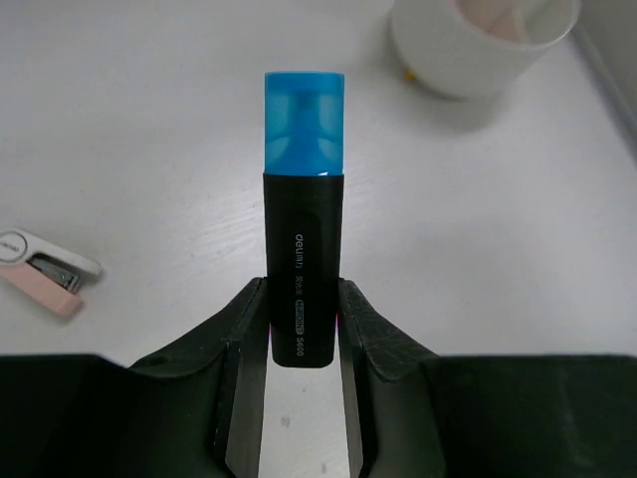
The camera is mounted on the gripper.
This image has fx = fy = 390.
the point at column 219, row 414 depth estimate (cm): 6.7
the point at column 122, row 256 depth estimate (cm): 29.7
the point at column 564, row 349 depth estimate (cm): 36.7
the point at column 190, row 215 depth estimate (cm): 31.6
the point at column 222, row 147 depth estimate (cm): 33.5
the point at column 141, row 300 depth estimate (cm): 29.3
